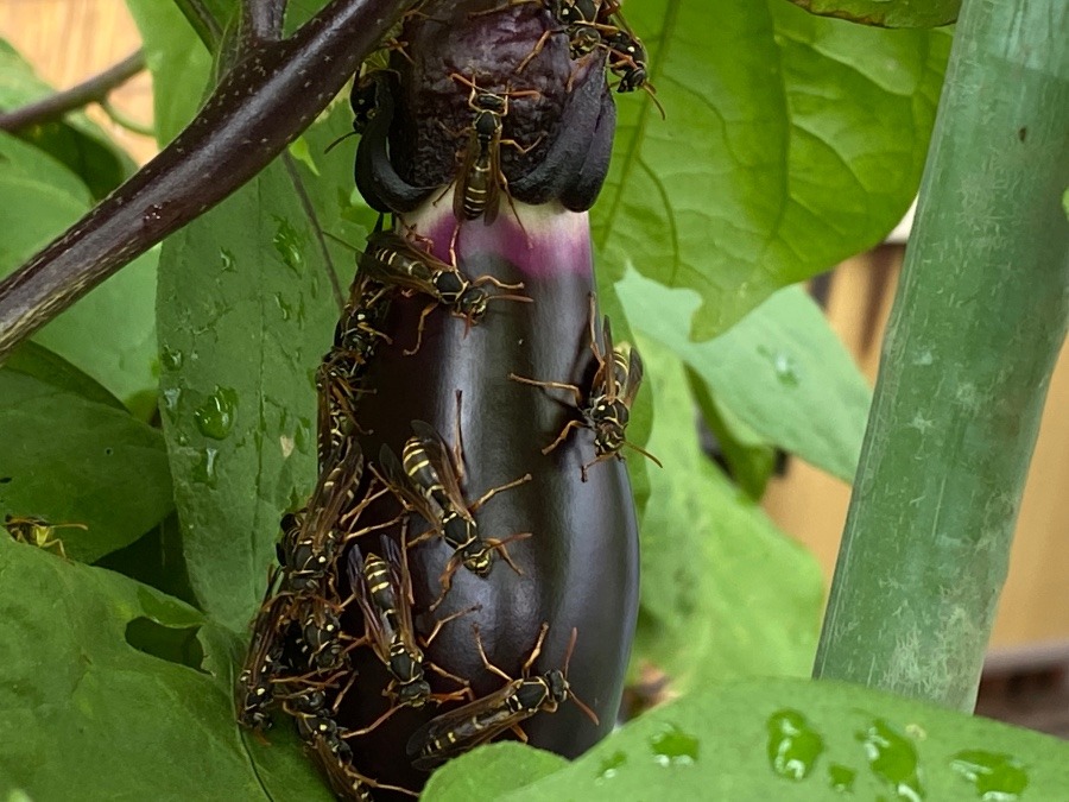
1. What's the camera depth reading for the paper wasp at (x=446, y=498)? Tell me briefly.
Approximately 274 mm.
